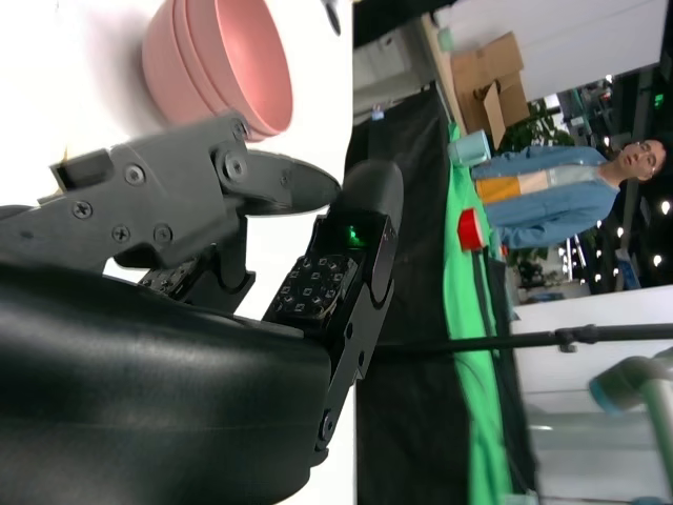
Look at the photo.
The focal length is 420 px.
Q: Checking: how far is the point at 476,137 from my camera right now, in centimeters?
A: The camera is 105.3 cm from the point at 476,137.
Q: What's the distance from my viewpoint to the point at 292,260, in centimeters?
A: Approximately 48.6 cm.
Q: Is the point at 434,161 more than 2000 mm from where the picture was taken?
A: No
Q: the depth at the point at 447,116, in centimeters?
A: It's about 117.1 cm away.
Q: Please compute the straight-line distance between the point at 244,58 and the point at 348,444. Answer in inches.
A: It's about 17.7 in.
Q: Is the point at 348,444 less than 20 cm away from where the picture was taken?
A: No
